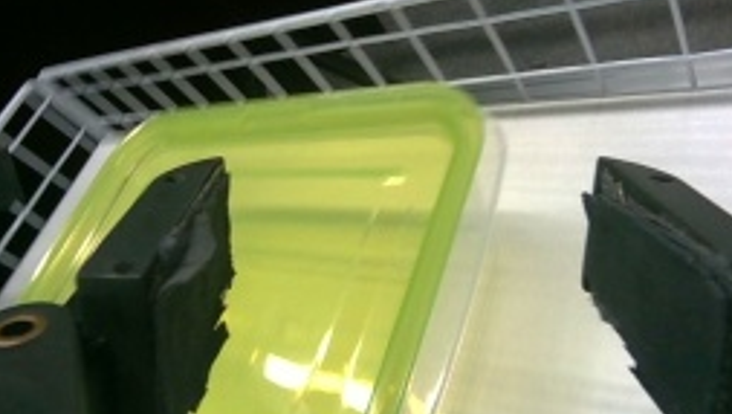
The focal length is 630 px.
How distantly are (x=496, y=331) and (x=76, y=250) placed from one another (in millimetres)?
143

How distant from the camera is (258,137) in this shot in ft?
0.661

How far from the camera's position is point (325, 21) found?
0.215 m

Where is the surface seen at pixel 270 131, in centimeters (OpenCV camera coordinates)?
(-3.0, -2.4, 19.8)

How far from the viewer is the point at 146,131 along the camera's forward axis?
230mm

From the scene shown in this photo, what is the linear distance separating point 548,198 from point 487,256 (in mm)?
25

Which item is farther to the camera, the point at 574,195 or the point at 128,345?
the point at 574,195

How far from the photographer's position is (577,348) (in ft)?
0.521

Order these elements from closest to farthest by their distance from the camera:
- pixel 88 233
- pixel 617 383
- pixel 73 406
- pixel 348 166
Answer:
pixel 73 406 → pixel 617 383 → pixel 348 166 → pixel 88 233

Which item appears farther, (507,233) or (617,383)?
(507,233)

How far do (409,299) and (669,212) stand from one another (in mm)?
62

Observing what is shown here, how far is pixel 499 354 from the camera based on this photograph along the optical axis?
167 millimetres

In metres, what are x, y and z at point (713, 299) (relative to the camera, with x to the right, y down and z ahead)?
(0.037, 0.010, 0.069)

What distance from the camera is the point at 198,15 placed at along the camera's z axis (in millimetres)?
1402

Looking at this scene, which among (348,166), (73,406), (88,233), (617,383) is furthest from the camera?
(88,233)

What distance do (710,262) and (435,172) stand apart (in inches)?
3.70

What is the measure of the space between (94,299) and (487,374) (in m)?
0.120

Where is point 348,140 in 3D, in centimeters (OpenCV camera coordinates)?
(-0.5, -2.0, 18.3)

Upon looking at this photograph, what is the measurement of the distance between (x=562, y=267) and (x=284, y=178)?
85 mm

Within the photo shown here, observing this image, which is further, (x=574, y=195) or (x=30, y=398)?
(x=574, y=195)

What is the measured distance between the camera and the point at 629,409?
0.481ft

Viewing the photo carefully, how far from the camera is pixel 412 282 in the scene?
13.3 cm

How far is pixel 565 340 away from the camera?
162mm
